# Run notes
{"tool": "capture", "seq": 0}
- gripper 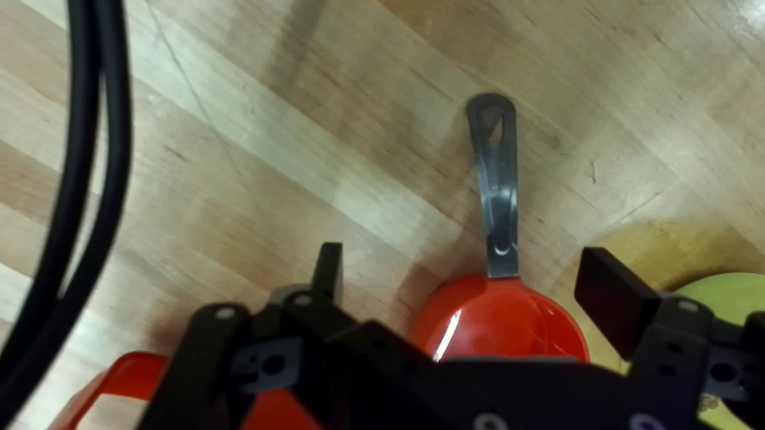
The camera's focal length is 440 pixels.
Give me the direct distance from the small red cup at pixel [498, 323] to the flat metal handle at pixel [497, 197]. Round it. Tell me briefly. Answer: Somewhere around 3 inches.
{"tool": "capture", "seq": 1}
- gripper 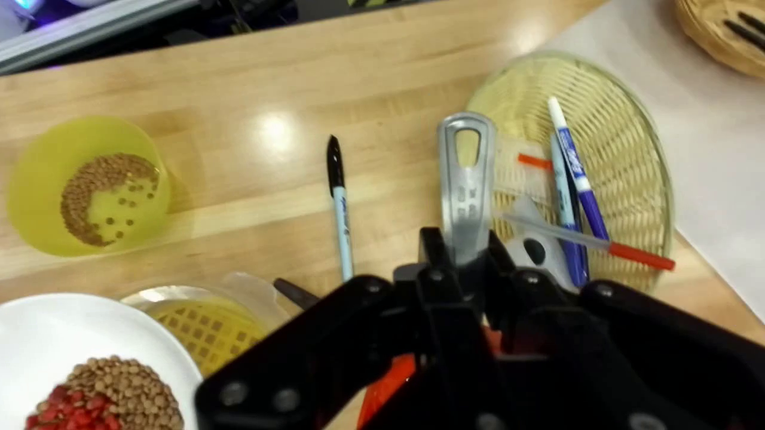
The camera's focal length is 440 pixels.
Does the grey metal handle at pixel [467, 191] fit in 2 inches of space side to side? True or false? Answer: true
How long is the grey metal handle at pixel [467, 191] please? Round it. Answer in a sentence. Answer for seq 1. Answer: That's around 2 inches.
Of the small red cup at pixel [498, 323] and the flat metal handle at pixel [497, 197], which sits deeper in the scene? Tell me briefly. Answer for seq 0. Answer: The small red cup, by depth.
